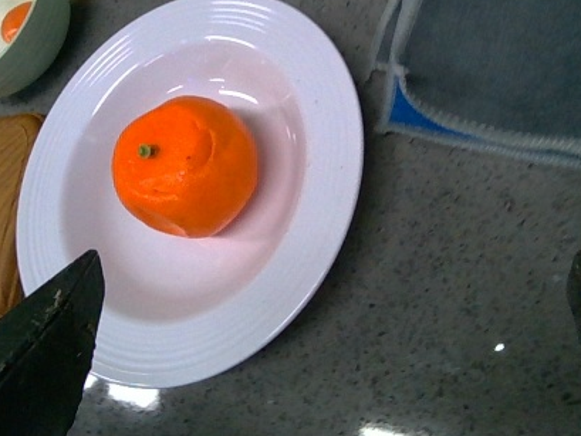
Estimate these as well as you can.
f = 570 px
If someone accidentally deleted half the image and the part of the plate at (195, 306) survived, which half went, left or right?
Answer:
right
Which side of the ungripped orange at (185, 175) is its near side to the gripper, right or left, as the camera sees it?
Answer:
right
